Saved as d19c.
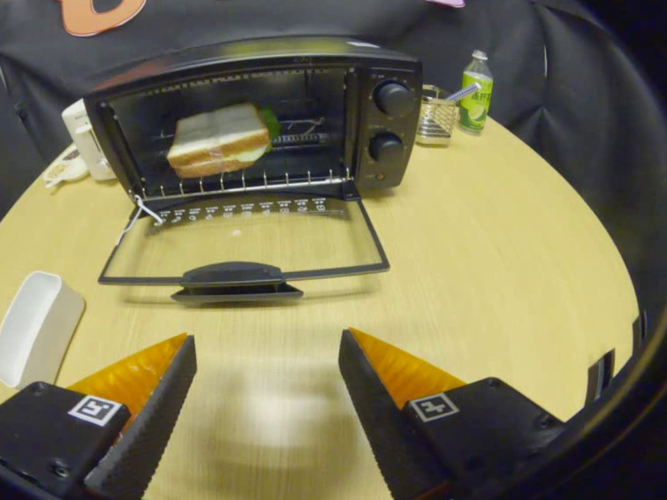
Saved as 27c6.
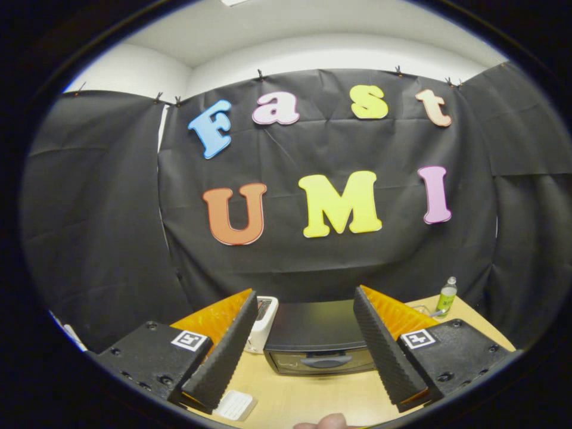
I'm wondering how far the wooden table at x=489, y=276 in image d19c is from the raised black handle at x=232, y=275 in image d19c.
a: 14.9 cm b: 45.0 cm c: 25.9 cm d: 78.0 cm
c

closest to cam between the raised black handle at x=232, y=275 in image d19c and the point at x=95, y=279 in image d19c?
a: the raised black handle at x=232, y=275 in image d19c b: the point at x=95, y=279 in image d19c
a

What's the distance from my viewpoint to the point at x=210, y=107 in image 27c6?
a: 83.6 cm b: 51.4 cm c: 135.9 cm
a

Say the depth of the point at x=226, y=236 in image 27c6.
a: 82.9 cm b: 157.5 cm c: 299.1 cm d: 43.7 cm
a

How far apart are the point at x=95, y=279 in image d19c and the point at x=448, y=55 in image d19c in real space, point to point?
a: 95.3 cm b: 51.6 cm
a

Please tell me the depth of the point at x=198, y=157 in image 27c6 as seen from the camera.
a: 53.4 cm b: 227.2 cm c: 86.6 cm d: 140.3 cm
c

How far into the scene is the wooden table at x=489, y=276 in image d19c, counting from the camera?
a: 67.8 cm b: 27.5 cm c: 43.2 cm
b

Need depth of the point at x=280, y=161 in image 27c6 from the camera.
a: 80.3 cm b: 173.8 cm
a

